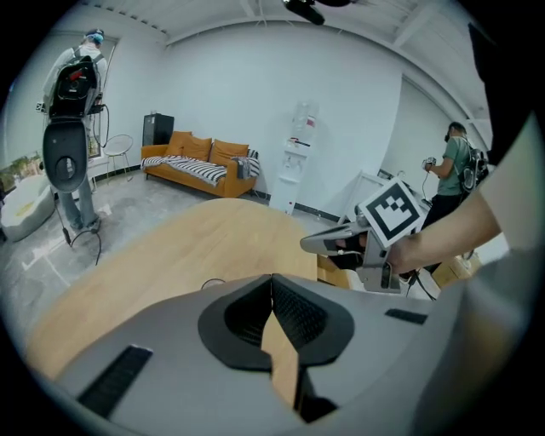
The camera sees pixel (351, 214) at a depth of 1.50 meters.
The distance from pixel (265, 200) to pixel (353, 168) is 1.28 meters.
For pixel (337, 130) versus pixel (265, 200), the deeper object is pixel (265, 200).
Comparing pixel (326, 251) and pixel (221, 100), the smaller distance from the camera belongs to pixel (326, 251).
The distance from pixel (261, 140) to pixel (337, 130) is 0.98 meters.
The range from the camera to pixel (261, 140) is 1.56 meters.
